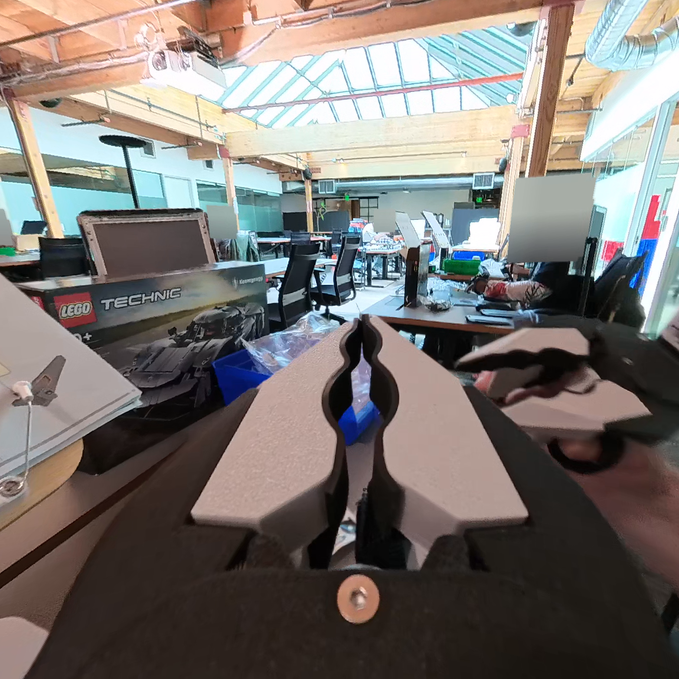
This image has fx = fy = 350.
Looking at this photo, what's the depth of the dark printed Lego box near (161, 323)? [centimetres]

55.8 centimetres

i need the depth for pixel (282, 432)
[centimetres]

8.1 centimetres

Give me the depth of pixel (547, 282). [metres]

1.829 metres

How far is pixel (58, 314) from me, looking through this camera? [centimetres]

44.3 centimetres

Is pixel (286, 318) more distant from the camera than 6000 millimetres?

no

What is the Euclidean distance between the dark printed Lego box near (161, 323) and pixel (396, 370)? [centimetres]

54.2 centimetres

